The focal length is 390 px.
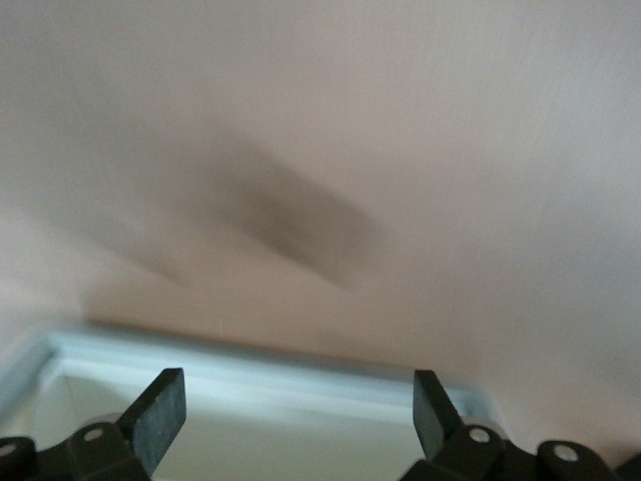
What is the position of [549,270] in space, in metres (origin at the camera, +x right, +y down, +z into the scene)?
(0.120, 0.013, 0.205)

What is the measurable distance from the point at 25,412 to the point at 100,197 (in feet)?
0.402

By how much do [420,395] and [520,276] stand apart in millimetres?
106

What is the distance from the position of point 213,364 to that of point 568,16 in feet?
0.778

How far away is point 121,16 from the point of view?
0.157m

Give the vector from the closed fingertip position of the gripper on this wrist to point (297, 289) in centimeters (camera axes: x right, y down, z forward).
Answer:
(-0.4, -3.7, 5.7)

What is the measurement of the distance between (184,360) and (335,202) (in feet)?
0.427

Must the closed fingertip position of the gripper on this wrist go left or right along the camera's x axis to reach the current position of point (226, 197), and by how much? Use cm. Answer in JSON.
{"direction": "left", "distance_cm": 3.8}

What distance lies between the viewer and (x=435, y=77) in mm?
161

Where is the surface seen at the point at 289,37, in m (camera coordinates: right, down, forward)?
(-0.014, -0.084, 0.157)

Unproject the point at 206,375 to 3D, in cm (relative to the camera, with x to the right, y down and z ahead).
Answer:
(-7.3, 8.1, 24.1)

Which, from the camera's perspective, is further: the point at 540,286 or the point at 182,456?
the point at 182,456

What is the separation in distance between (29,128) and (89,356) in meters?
0.128

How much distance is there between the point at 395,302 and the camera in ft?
0.730

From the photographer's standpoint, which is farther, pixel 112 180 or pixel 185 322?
pixel 185 322

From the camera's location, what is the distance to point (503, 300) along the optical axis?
0.712 ft

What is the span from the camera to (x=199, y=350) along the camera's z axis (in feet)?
0.770

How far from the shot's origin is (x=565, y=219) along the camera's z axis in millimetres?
190

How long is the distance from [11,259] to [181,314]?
0.335 ft

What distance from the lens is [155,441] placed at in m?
0.127

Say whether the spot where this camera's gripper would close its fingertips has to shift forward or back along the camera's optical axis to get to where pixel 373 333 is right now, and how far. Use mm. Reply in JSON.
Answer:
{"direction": "forward", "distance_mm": 71}

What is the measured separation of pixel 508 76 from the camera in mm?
159

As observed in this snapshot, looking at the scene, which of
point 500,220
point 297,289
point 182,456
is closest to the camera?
point 500,220

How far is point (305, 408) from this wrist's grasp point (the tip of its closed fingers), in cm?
11.5

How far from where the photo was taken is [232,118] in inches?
6.90

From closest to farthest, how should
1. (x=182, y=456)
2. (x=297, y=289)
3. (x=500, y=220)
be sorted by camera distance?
(x=500, y=220)
(x=297, y=289)
(x=182, y=456)
